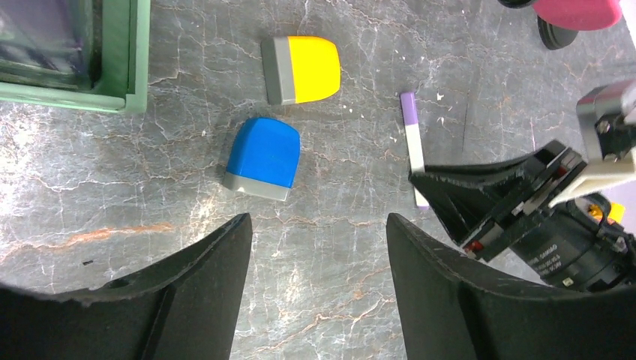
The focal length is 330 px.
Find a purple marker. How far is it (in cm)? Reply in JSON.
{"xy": [407, 97], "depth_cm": 30.4}
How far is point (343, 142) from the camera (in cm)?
27.3
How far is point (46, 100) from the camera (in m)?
0.10
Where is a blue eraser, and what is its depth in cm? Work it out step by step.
Pixel: (265, 148)
Edge pixels: (254, 194), (274, 119)
Span in the image = √((274 - 254)² + (194 - 119)²) = 78 px
Physical span ≈ 5.1 cm
Depth = focal length · physical span / span in the image = 330 · 5.1 / 78 = 21.6 cm
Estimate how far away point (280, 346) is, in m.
0.27
